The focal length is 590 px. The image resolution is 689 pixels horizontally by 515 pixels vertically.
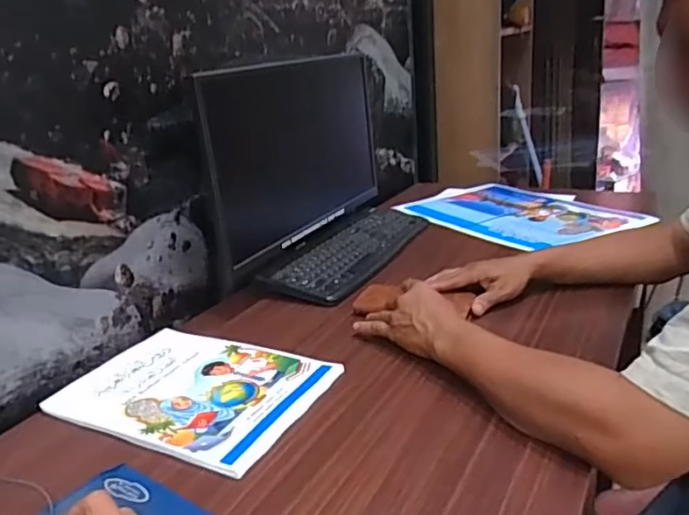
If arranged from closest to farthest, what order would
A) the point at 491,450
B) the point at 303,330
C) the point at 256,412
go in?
the point at 491,450 → the point at 256,412 → the point at 303,330

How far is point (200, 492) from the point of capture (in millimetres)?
547

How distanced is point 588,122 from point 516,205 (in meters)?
1.42

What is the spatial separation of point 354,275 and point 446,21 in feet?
3.14

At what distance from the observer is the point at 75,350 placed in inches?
30.90

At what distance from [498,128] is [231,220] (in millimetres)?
996

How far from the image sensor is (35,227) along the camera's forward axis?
2.353 ft

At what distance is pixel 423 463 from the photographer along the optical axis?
565mm

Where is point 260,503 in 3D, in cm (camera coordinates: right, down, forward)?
(-7.5, 22.0, 52.8)

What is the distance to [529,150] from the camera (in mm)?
2017

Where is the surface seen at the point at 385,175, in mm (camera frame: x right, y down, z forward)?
(109, -217, 1550)

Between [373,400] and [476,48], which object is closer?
[373,400]

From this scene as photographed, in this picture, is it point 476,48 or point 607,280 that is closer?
point 607,280

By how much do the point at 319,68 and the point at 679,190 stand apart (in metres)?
1.24

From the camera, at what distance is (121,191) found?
32.47 inches

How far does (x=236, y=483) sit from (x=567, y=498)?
29.6cm

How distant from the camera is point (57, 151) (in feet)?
2.40

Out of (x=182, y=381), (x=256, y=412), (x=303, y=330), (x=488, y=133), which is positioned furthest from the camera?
(x=488, y=133)

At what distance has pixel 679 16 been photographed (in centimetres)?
58.1

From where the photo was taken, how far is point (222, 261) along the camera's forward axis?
86.0 centimetres

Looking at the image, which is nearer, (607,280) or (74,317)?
(74,317)

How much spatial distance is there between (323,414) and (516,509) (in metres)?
0.23

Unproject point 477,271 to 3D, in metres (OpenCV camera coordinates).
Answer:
(0.201, 0.021, 0.887)
